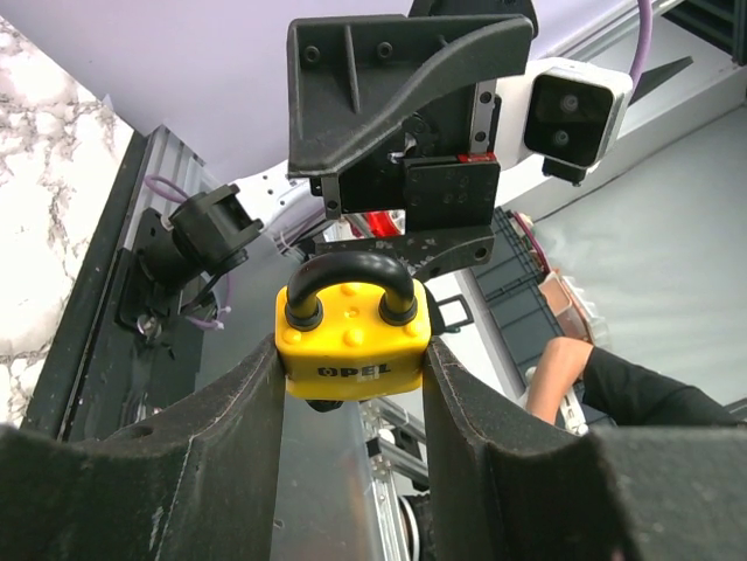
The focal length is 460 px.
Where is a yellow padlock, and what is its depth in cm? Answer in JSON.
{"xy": [351, 310], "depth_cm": 13.0}
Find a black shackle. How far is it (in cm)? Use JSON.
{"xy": [339, 268], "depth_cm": 10.5}
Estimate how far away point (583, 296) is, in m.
2.458
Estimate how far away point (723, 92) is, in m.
2.885
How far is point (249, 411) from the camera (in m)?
0.093
